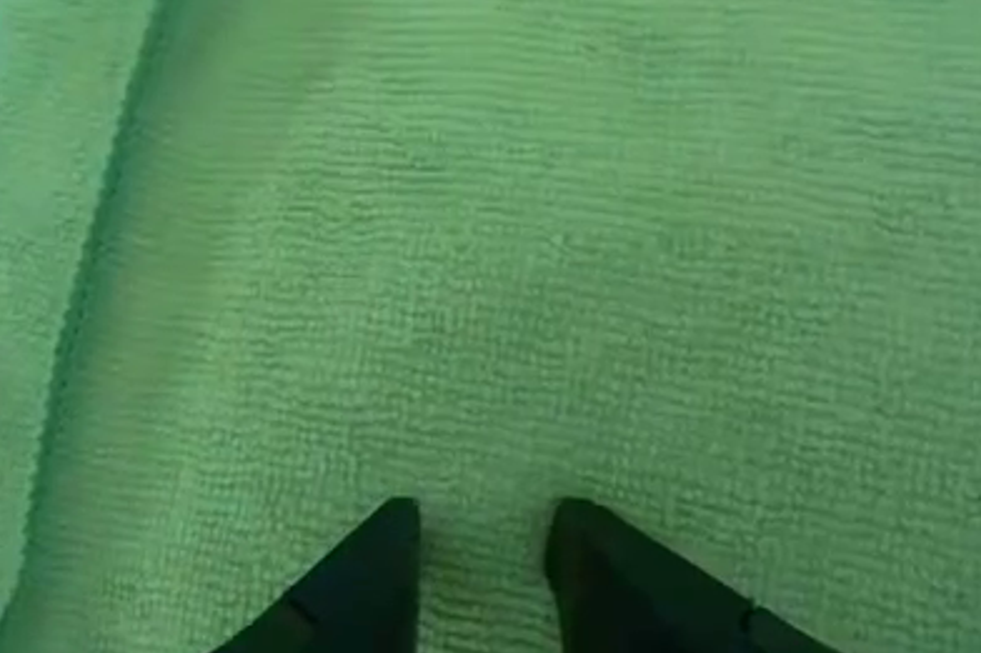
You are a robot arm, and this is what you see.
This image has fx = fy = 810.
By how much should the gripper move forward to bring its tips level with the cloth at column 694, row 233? About 0.016 metres, forward only.
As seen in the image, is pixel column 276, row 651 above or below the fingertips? In the image, pixel column 276, row 651 is below the fingertips.
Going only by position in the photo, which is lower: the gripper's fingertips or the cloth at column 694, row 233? The gripper's fingertips are lower in the photo.
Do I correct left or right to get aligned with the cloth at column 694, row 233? It's right for the cloth at column 694, row 233.
